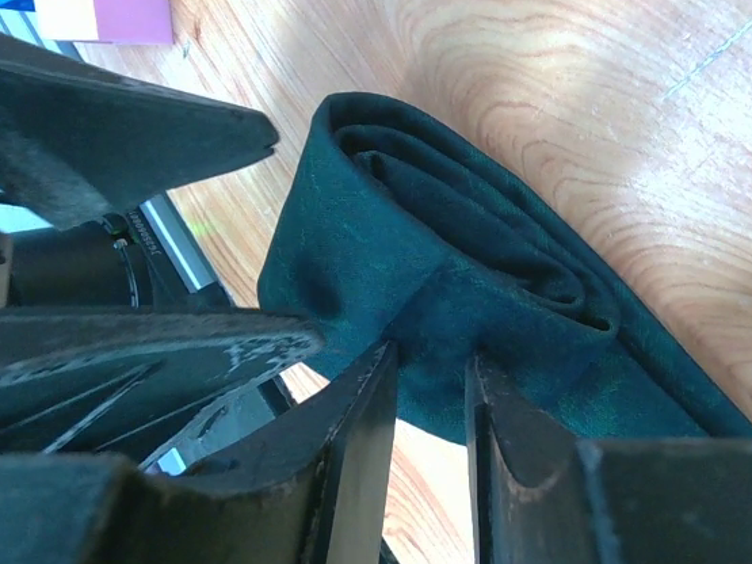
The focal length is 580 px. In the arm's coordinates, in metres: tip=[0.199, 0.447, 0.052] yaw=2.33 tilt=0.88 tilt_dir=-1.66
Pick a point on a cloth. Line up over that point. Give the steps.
Cloth: pixel (423, 255)
Spot straight below the gripper: (428, 355)
Error right in the image ≈ 0.008 m
Error up in the image ≈ 0.029 m
Image right, in the arm's axes = (cos(yaw), sin(yaw)) = (cos(2.33), sin(2.33)) = (-0.688, 0.725)
Image up, in the arm's axes = (-sin(yaw), cos(yaw)) = (-0.725, -0.688)
Move = error right × image right + error up × image up = 0.008 × (-0.688, 0.725) + 0.029 × (-0.725, -0.688) = (-0.027, -0.014) m
New position = tip + move = (0.199, 0.447) + (-0.027, -0.014) = (0.172, 0.433) m
Distance to move = √((-0.027)² + (-0.014)²) = 0.030 m
Lined up before moving (within 0.02 m)? 0.030 ≥ 0.02, so no
